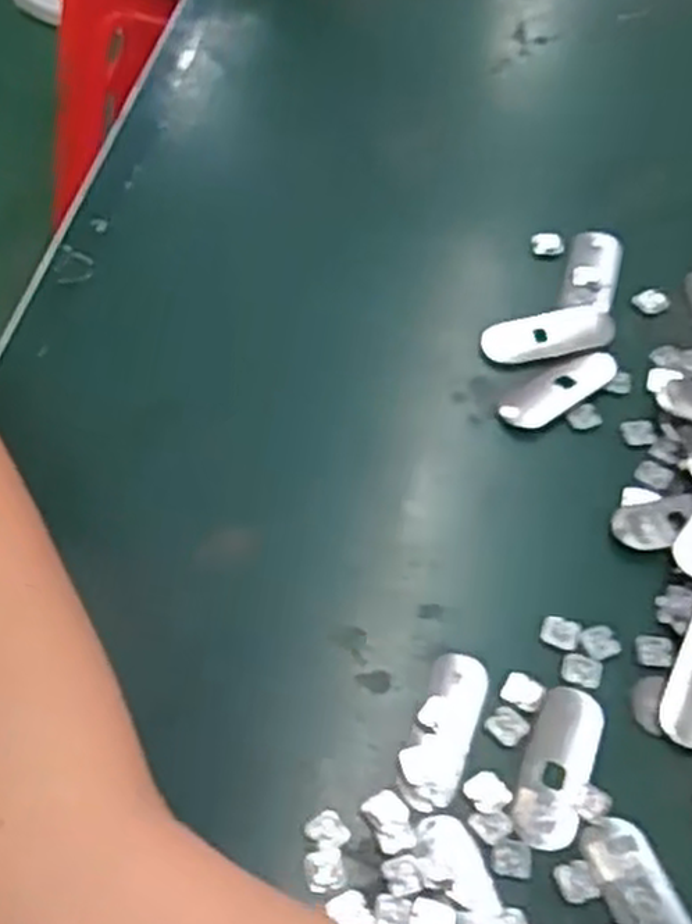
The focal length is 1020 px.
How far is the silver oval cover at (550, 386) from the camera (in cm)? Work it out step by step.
Edges: (503, 423), (611, 353)
Actual size ≈ 4.8 cm
Apparent size = √((611 − 503)² + (423 − 353)²) = 129 px
Distance from the camera = focal length × actual size / apparent size = 1020 × 4.8 / 129 = 38.0 cm
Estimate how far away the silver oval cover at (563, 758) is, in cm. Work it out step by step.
Edges: (577, 688), (536, 850)
Actual size ≈ 5.0 cm
Apparent size = √((577 − 536)² + (850 − 688)²) = 167 px
Distance from the camera = focal length × actual size / apparent size = 1020 × 5.0 / 167 = 30.5 cm
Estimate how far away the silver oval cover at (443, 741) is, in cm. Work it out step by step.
Edges: (466, 654), (418, 808)
Actual size ≈ 4.9 cm
Apparent size = √((466 − 418)² + (808 − 654)²) = 161 px
Distance from the camera = focal length × actual size / apparent size = 1020 × 4.9 / 161 = 31.0 cm
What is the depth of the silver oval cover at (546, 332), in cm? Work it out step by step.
Edges: (480, 352), (613, 321)
Actual size ≈ 5.3 cm
Apparent size = √((613 − 480)² + (352 − 321)²) = 137 px
Distance from the camera = focal length × actual size / apparent size = 1020 × 5.3 / 137 = 39.5 cm
